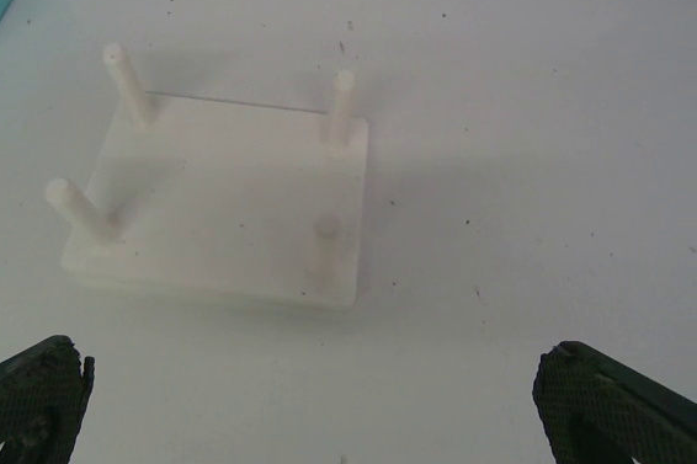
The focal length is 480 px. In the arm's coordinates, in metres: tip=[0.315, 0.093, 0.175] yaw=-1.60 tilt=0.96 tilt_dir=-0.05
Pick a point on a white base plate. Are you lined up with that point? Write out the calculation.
White base plate: pixel (230, 212)
Where the gripper would land if lowered vertically: (300, 422)
Gap right in the picture ≈ -0.040 m
Gap up in the picture ≈ 0.114 m
Picture right, in the arm's axes = (cos(yaw), sin(yaw)) = (cos(-1.60), sin(-1.60)) = (-0.029, -1.000)
Picture up, in the arm's axes = (-sin(yaw), cos(yaw)) = (1.000, -0.029)
Move = gap right * picture right + gap up * picture up = -0.040 * (-0.029, -1.000) + 0.114 * (1.000, -0.029) = (0.115, 0.037) m
New position = tip + move = (0.315, 0.093) + (0.115, 0.037) = (0.430, 0.130) m
Distance to move = sqrt(0.115^2 + 0.037^2) = 0.121 m
Lined up (within 0.02 m)? 0.121 >= 0.02, so no
